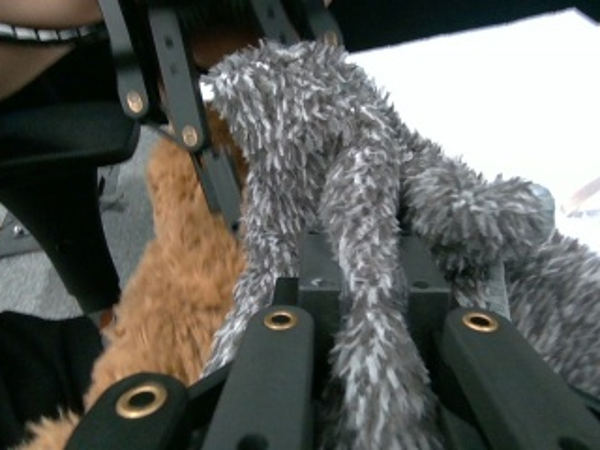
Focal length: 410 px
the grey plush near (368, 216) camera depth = 0.083 metres.
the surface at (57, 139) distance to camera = 0.370 metres.
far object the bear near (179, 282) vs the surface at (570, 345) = The bear near (179, 282).
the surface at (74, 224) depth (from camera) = 0.446 metres.
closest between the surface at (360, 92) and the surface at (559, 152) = The surface at (360, 92).
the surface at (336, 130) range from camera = 0.096 metres.
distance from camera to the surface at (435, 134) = 0.371 metres.
